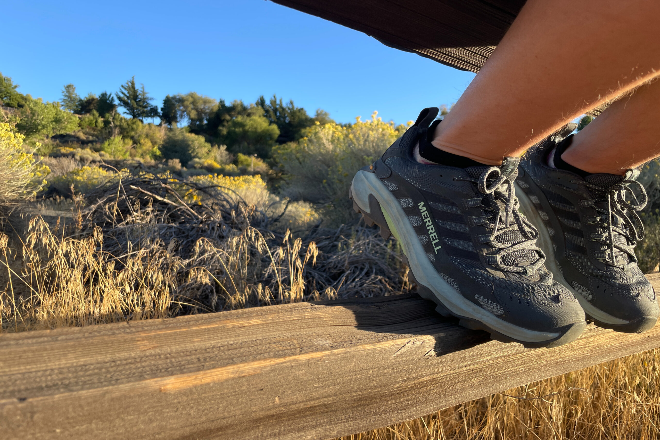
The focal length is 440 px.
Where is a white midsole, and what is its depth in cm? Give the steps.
Location: (426, 266)
Opposite edges: (352, 183), (525, 341)
Span in pixels = sqrt((525 - 352)**2 + (341 - 183)**2) = 234 px
Actual span ~ 23.9 cm
Depth = focal length * actual span / span in pixels = 440 * 23.9 / 234 = 44.9 cm
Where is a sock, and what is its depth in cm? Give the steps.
Location: (439, 154)
Opposite edges: (419, 141), (483, 165)
Span in pixels = sqrt((483 - 419)**2 + (165 - 141)**2) = 68 px
Actual span ~ 7.0 cm
Depth = focal length * actual span / span in pixels = 440 * 7.0 / 68 = 45.3 cm
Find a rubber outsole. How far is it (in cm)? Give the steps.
Location: (441, 308)
Opposite edges: (348, 197), (550, 347)
Span in pixels = sqrt((550 - 348)**2 + (347 - 197)**2) = 252 px
Actual span ~ 23.4 cm
Depth = focal length * actual span / span in pixels = 440 * 23.4 / 252 = 40.9 cm
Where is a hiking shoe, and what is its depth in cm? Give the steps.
Location: (467, 243)
Opposite edges: (383, 154), (566, 341)
Span in pixels = sqrt((566 - 383)**2 + (341 - 154)**2) = 262 px
Actual span ~ 25.4 cm
Depth = focal length * actual span / span in pixels = 440 * 25.4 / 262 = 42.7 cm
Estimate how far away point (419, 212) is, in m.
0.463
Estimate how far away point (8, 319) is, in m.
0.489
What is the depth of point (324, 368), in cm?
32.2
